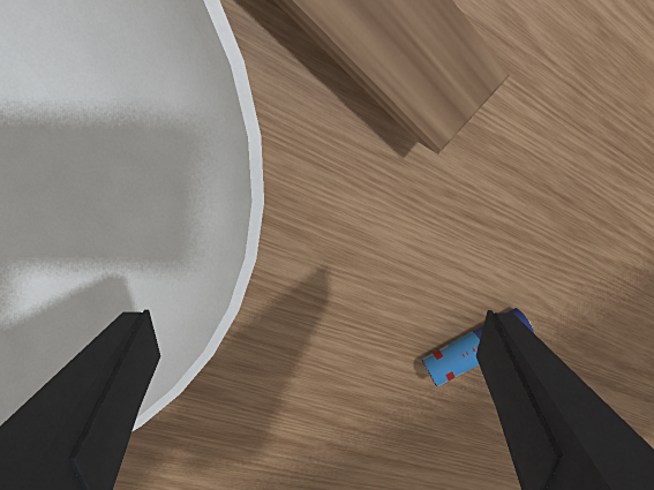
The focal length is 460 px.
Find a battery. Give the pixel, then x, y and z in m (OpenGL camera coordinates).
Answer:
(459,355), at (0.059, -0.049, -0.203)

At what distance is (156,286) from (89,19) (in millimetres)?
77

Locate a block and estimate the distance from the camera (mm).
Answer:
(398,46), 132 mm

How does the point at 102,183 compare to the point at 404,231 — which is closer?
the point at 102,183

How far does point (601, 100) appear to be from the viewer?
0.580 feet

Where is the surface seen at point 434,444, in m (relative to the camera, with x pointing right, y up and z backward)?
(0.058, -0.107, -0.244)

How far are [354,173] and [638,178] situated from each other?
127mm

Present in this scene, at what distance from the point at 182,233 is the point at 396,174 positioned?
3.14 inches

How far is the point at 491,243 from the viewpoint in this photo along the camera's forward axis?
0.640 ft

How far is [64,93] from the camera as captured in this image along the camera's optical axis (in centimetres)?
13.4

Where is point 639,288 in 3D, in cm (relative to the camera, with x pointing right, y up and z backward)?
(15.6, -2.2, -22.6)

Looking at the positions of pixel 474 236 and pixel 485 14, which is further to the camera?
pixel 474 236

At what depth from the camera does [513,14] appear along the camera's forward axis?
15.6cm

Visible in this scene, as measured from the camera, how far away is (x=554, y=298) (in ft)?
0.710

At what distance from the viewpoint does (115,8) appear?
4.59 inches

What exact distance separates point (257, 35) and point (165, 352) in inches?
3.97

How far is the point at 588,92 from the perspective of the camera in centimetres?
17.4

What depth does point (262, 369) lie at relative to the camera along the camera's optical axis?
198mm
